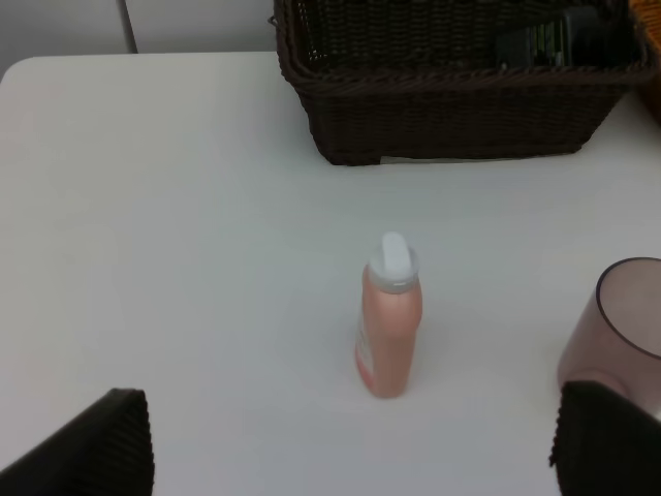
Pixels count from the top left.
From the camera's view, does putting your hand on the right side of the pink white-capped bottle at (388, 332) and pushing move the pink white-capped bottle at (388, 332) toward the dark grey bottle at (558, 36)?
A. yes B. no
B
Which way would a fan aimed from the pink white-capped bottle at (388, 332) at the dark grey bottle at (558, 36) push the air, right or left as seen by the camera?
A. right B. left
A
